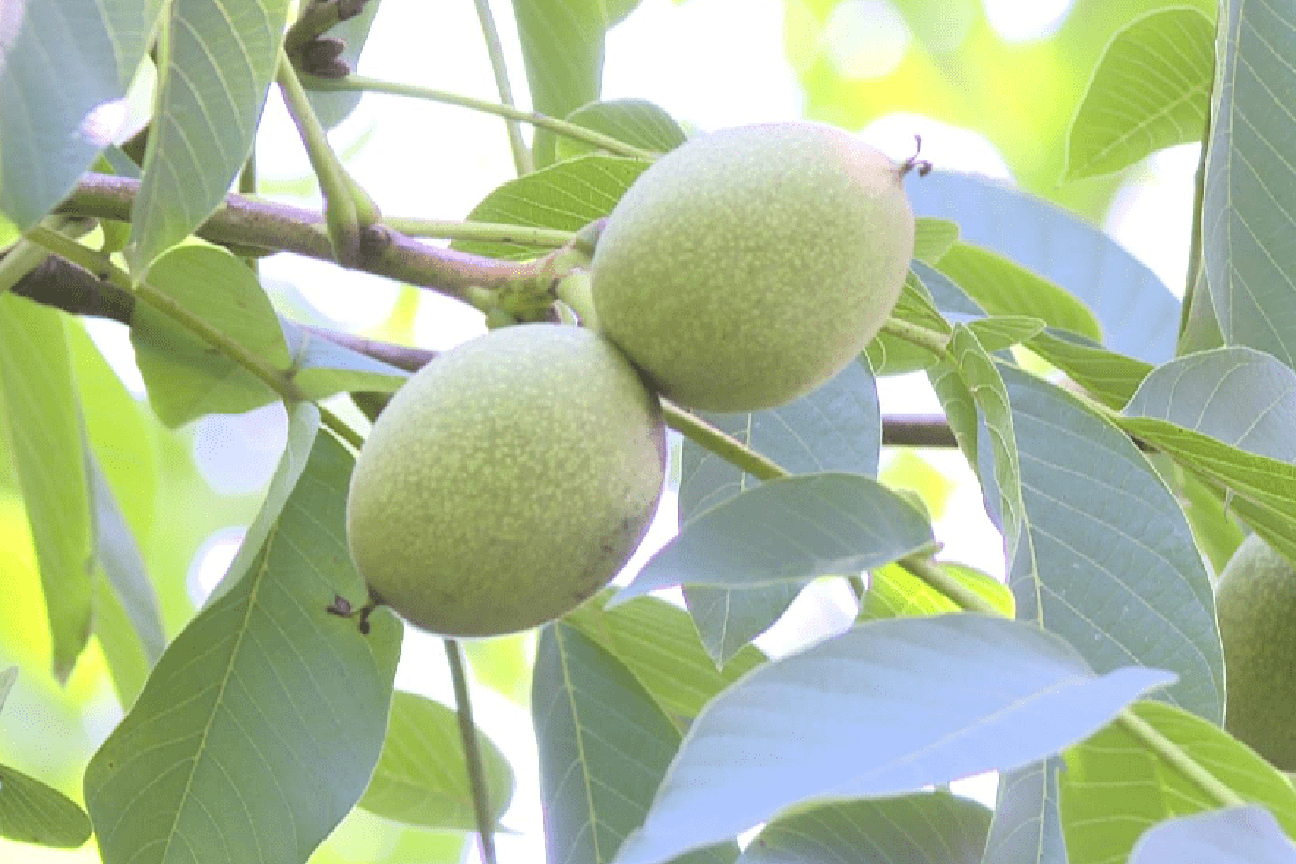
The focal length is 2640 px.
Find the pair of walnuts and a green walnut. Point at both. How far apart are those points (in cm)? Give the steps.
Pair of walnuts: pixel (585, 400), depth ≈ 34.8 cm
Green walnut: pixel (754, 264), depth ≈ 35.0 cm
Offset in the image plane ≈ 2.9 cm
Depth offset = 35.0 - 34.8 = 0.2 cm
Distance = √(offset in the image plane² + depth offset²) = √(2.9² + 0.2²) = 2.9 cm
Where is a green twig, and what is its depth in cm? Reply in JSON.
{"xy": [478, 107], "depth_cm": 44.8}
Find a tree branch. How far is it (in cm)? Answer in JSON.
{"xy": [311, 236], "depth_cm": 39.0}
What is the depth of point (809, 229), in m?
0.35
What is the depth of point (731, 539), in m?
0.34
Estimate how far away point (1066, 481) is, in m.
0.39
